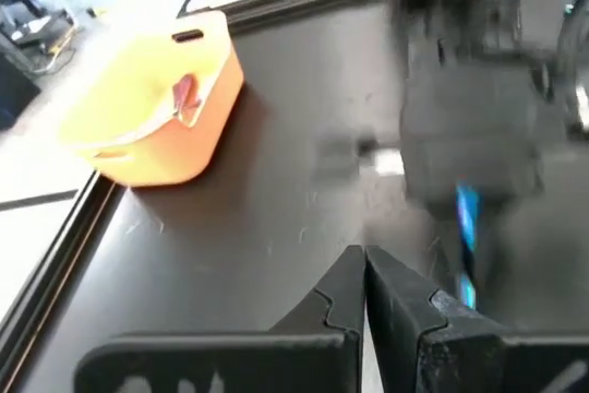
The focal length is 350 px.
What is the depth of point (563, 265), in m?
0.219
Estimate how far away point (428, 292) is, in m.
0.073
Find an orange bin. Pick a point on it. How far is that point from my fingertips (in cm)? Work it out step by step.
Where the fingertips would meet: at (363, 262), depth ≈ 11.0 cm
Orange bin: at (139, 151), depth ≈ 31.9 cm
Ahead = object depth − fingertip depth = 31.9 − 11.0 = 20.9 cm
Right of the fingertips ≈ -18.4 cm
Down from the fingertips ≈ -6.4 cm
Straight-line distance = √(ahead² + right² + down²) = √(20.9² + (-18.4)² + (-6.4)²) = 28.6 cm
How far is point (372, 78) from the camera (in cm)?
38.0
